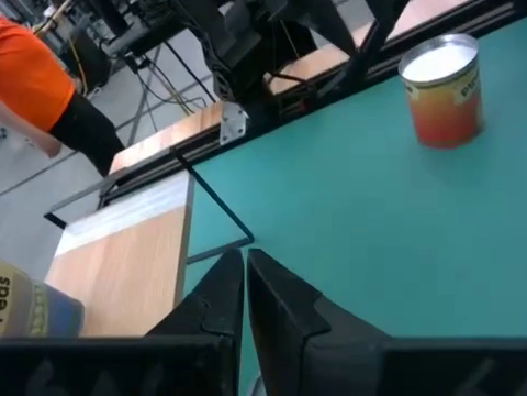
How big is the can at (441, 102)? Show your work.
Physical size ≈ 11.4 cm
Edge pixels: (437, 37), (444, 147)
Apparent size = √((444 − 437)² + (147 − 37)²) = 110 px
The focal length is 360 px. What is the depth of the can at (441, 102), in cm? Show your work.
Distance = focal length × physical size / apparent size = 360 × 11.4 / 110 = 37.3 cm
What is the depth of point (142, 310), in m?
0.294
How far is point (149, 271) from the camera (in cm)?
31.8
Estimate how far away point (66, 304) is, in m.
0.324
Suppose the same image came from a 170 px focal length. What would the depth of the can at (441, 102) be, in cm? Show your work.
Distance = focal length × physical size / apparent size = 170 × 11.4 / 110 = 17.6 cm
